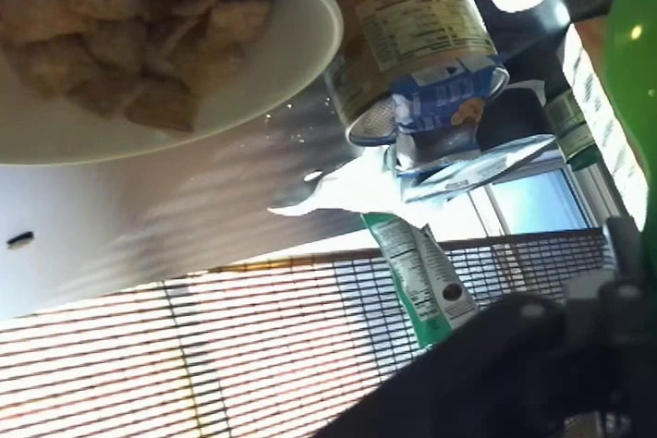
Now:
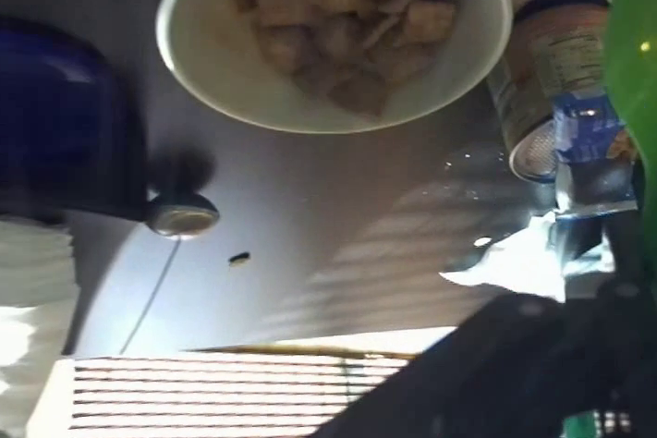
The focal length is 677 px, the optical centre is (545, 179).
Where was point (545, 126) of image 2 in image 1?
[383, 101]
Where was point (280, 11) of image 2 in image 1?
[36, 24]
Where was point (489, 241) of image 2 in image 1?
[319, 174]
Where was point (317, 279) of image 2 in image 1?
[122, 240]
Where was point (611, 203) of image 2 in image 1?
[454, 155]
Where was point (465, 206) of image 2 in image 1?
[289, 149]
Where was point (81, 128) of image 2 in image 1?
out of view
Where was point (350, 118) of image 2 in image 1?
[153, 134]
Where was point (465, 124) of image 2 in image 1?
hidden
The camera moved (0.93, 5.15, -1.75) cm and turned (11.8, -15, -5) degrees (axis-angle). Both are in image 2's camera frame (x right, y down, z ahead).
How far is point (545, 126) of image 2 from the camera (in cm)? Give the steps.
Match in image 1: (383, 101)
Lens distortion: small
Without the rotation = (383, 101) rotated by (-11.8, 15, 5) degrees = (565, 236)
Disparity in y = 236 - 126 = 110 px
Pixels from centre = 236 - 179 = 57 px
Depth = (focal length * move down - pixels from centre * move ahead) / disparity = (677 * 5.15 - 57 * (-1.75)) / 110 = (3486.55 - (-99.75)) / 110 = 3586.3 / 110 = 32.6 cm
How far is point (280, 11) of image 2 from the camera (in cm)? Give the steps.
Match in image 1: (36, 24)
Lens distortion: small
Without the rotation = (36, 24) rotated by (-11.8, 15, 5) degrees = (289, 148)
Disparity in y = 148 - 11 = 137 px
Pixels from centre = 148 - 179 = -31 px
Depth = (focal length * move down - pixels from centre * move ahead) / disparity = (677 * 5.15 - (-31) * (-1.75)) / 137 = (3486.55 - 54.25) / 137 = 3432.3 / 137 = 25.1 cm
